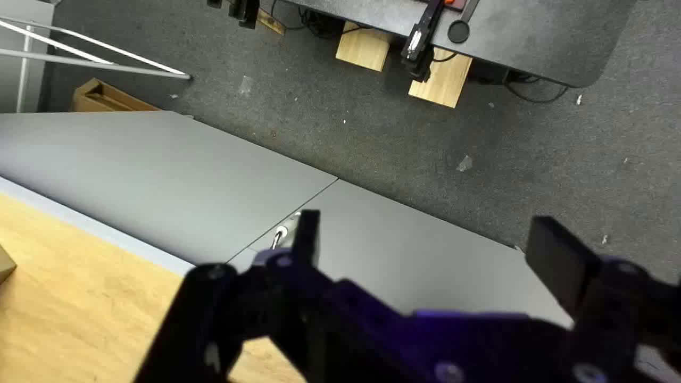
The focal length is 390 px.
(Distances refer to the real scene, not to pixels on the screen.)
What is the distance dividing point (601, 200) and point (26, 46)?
1582mm

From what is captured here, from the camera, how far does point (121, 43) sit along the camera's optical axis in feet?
3.807

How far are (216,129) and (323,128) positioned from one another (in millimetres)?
300

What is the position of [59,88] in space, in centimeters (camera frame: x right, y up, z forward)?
(-90.0, 33.5, 124.1)

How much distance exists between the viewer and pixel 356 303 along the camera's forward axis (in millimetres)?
93

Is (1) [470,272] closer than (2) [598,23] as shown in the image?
No

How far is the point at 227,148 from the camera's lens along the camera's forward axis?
945 millimetres

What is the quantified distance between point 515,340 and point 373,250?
0.574 metres

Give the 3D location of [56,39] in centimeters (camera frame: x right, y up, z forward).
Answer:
(-87.7, 47.3, 119.9)

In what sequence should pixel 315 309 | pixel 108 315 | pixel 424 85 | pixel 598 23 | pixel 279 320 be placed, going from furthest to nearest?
pixel 424 85 → pixel 108 315 → pixel 598 23 → pixel 279 320 → pixel 315 309

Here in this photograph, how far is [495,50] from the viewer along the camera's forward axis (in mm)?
366

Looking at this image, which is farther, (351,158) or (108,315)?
(351,158)

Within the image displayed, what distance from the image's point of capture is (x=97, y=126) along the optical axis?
29.87 inches

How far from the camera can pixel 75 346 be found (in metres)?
0.446

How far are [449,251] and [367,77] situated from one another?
50.9 cm

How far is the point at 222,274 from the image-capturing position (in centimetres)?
10.9

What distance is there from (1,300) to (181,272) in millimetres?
241

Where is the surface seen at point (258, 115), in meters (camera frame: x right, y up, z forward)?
(-0.239, 0.223, 1.110)

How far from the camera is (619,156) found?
947mm

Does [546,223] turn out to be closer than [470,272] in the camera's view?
Yes

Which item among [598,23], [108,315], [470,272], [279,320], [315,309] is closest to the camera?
[315,309]

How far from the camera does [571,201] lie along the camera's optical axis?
3.230 ft

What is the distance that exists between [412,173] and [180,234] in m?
0.689
